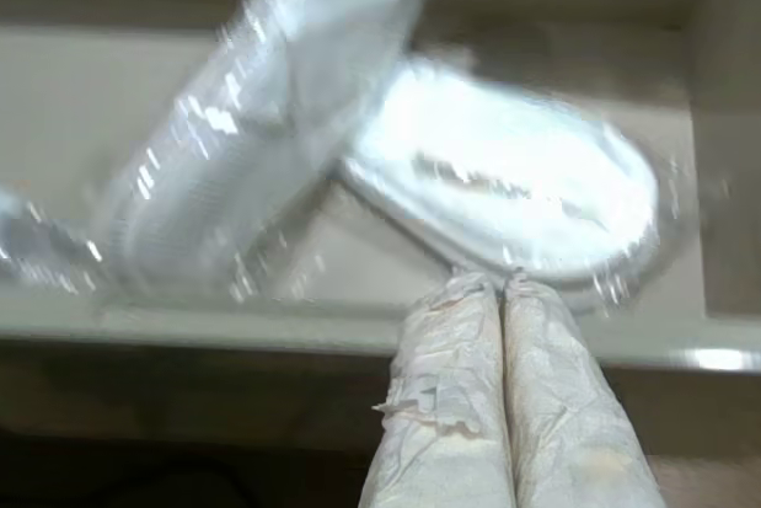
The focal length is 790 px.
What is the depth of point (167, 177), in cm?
40.0
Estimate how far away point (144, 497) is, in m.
0.85
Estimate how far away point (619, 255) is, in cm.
46.5
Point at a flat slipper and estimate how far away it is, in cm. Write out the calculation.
Pixel: (510, 182)
Edges: (362, 129), (659, 239)
Size in the image = √((659 − 362)² + (239 − 129)²) = 317 px
Physical size ≈ 19.4 cm
Distance = focal length × physical size ÷ size in the image = 790 × 19.4 ÷ 317 = 48.3 cm
